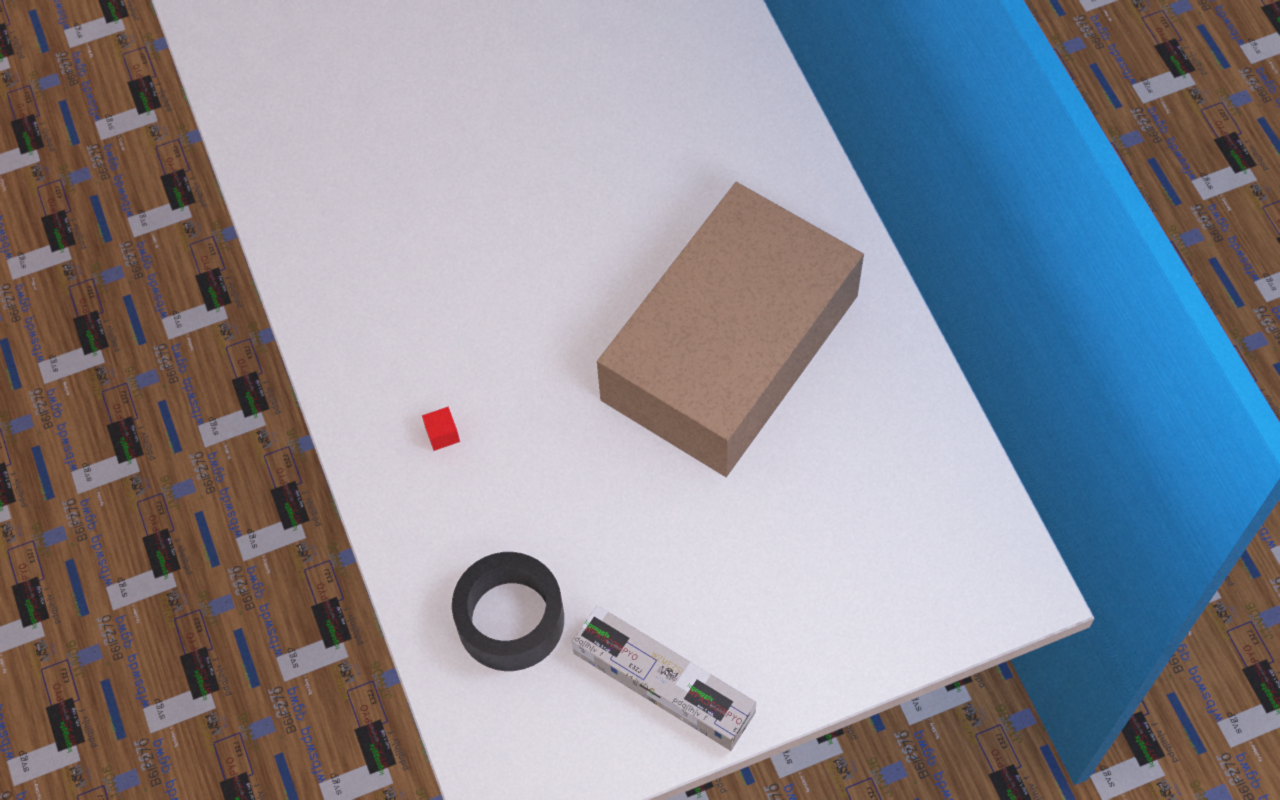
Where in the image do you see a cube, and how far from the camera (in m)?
(441,428), 2.017 m

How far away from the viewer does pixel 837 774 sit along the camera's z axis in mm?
2672

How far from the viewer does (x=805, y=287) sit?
6.579 ft

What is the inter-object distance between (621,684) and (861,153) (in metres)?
0.915

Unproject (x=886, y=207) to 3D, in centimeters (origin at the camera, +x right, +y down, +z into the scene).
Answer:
(31.5, -24.6, 253.3)

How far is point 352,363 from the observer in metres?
2.085

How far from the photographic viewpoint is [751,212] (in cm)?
204.5

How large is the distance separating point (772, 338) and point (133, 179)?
4.880 feet

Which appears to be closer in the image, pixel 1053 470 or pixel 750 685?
pixel 750 685

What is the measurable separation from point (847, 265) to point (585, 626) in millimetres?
454

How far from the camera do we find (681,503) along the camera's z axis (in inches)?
78.99

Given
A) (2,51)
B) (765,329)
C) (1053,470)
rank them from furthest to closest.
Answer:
(2,51) → (1053,470) → (765,329)

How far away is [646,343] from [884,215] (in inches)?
26.55

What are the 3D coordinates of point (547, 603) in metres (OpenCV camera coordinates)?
(-0.089, 0.196, 1.913)

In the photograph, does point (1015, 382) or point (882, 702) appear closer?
point (882, 702)

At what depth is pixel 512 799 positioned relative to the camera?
6.165ft

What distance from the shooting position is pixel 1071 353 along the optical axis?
82.48 inches

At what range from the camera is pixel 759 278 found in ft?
6.598
